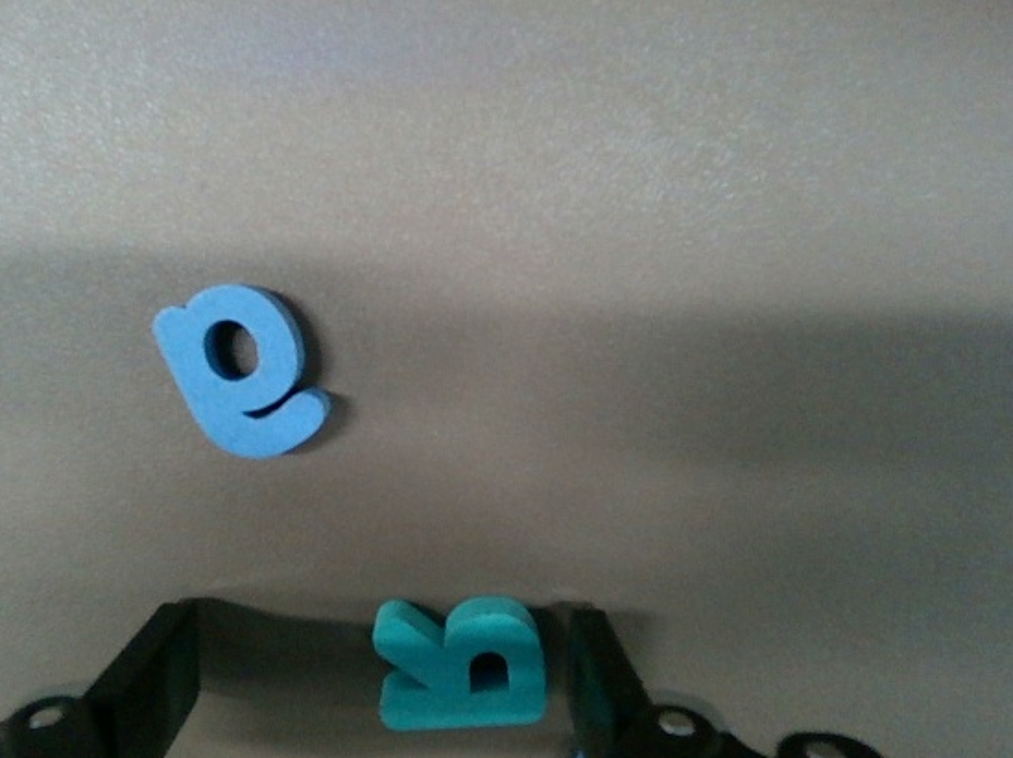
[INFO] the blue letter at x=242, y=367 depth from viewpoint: 13.5 centimeters.
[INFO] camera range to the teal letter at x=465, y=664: 14.0 centimeters.
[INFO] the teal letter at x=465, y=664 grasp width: 3.0 centimeters.
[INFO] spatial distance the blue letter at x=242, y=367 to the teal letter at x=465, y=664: 7.2 centimeters.
